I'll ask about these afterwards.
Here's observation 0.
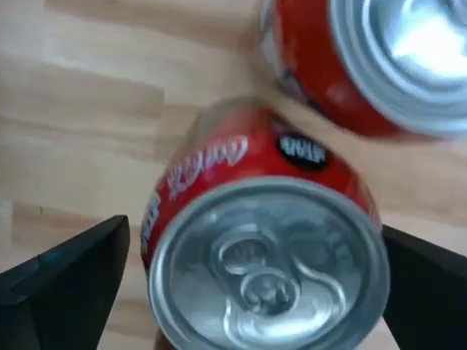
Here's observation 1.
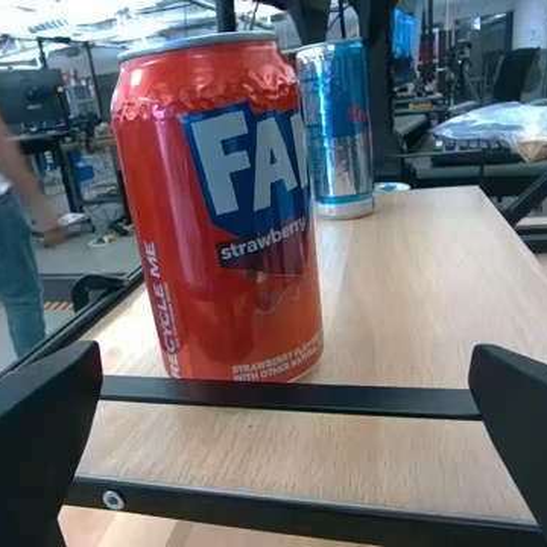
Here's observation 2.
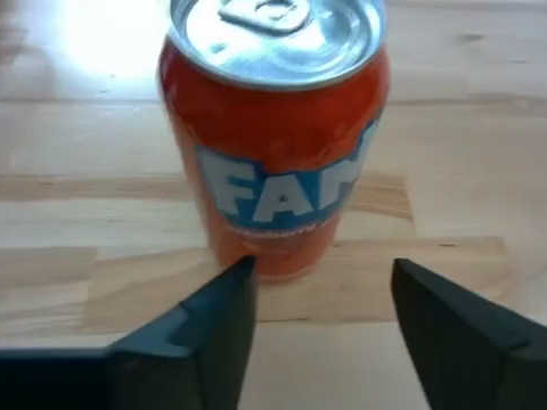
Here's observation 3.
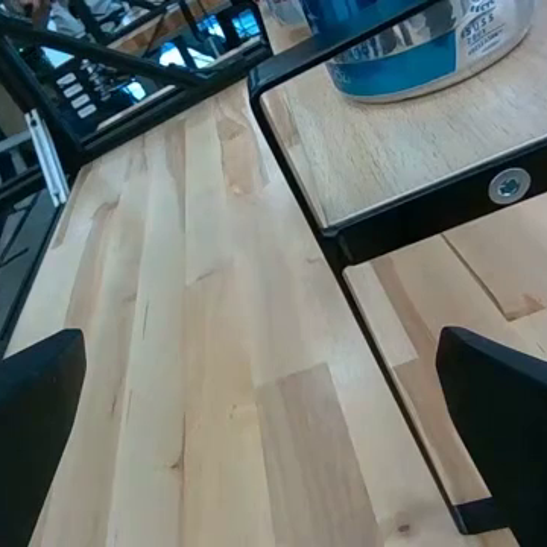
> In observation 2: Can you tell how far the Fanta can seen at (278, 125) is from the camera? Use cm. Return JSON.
{"estimate_cm": 9}
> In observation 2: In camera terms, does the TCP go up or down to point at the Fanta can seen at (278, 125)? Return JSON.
{"estimate": "up"}
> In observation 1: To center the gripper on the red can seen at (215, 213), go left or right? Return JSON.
{"estimate": "left"}
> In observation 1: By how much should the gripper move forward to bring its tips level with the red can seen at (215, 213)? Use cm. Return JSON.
{"estimate_cm": 6}
